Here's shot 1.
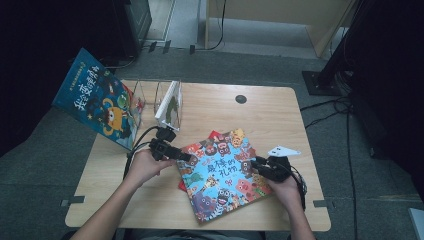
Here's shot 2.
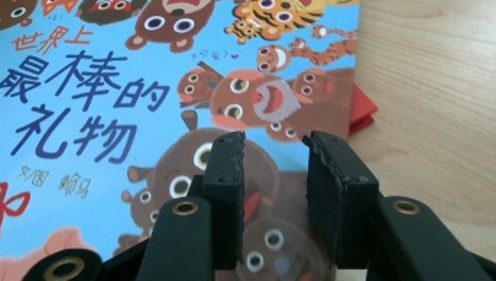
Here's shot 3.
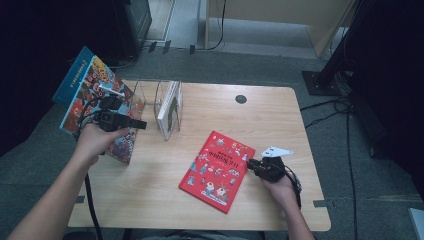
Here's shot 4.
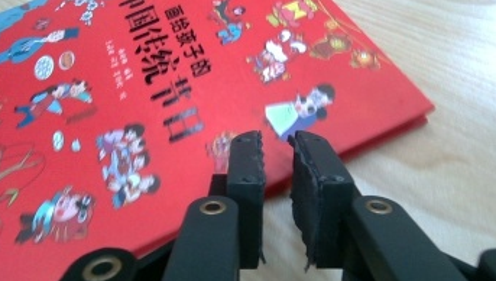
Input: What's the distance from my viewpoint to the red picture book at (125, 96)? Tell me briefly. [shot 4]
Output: About 14.2 cm from the camera.
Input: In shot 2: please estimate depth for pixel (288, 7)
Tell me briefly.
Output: Looks like 16.4 cm.
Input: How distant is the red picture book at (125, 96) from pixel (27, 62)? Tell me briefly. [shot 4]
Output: About 6.8 cm apart.
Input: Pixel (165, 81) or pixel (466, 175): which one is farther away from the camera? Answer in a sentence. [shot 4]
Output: Pixel (165, 81) lies farther out.
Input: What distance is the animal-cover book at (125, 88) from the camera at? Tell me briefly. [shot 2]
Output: 15.1 cm.
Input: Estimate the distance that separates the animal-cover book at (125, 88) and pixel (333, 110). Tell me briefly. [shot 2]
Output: roughly 9.8 cm
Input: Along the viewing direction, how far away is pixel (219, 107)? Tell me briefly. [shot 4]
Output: Roughly 13.1 cm.
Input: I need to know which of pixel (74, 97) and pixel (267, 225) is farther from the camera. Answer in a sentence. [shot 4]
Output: Pixel (74, 97), it's more distant.
